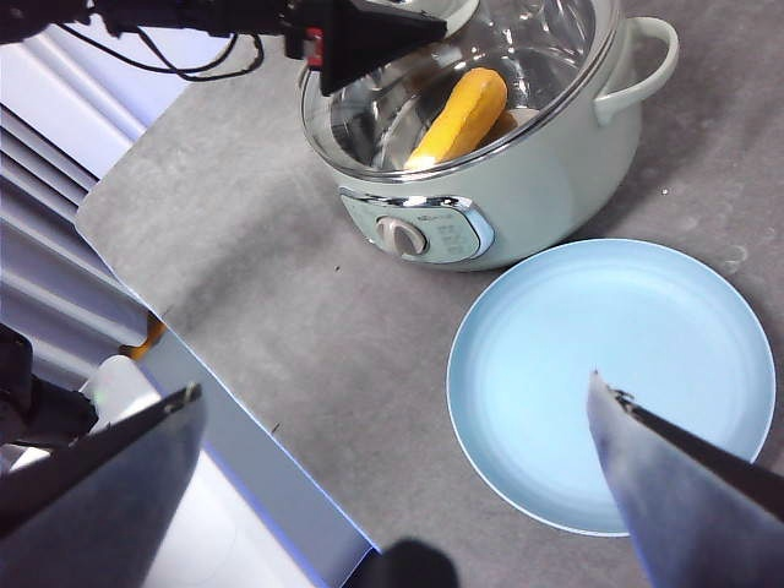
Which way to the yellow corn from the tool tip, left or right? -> right
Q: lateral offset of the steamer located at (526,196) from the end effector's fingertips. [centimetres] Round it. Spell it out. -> right: eight centimetres
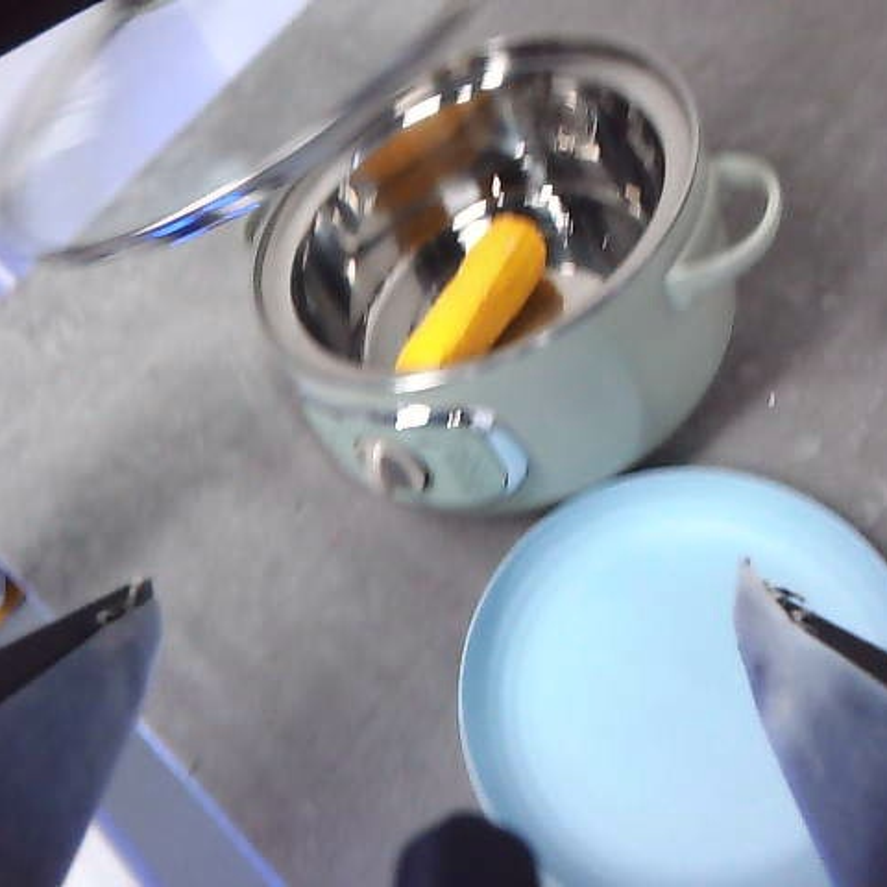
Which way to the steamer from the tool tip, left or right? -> right
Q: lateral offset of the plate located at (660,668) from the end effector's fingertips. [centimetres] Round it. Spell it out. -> right: ten centimetres
